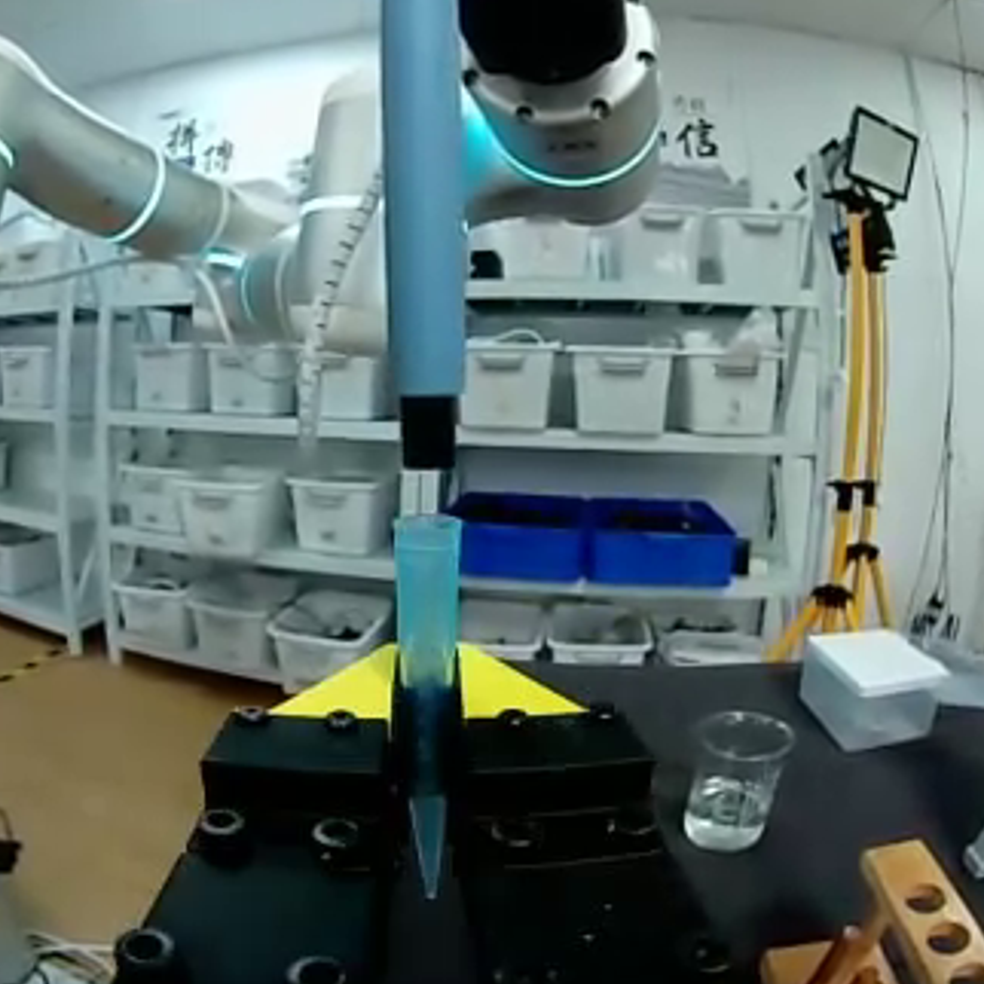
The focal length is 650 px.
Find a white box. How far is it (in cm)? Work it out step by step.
Location: (346, 505)
Endpoints: (342, 475), (342, 551)
Span in pixels = 551 - 475 = 76 px
True span: about 24.1 cm
Distance = focal length * true span / span in pixels = 650 * 24.1 / 76 = 206.1 cm
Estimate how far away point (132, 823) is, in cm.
121.2
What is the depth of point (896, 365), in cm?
199.0
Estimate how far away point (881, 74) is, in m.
1.957
